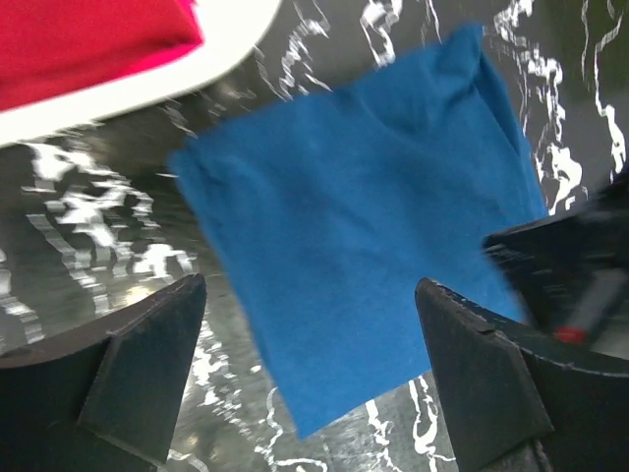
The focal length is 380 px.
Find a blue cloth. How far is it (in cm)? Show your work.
Position in the image: (344, 196)
Edges: (236, 293), (528, 151)
Size in pixels = √((528 - 236)² + (293 - 151)²) = 325 px
Physical size ≈ 23.5 cm
Distance = focal length × physical size / size in pixels = 380 × 23.5 / 325 = 27.5 cm
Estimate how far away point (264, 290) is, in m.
0.252
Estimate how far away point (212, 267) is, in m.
0.257
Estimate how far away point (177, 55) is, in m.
0.188
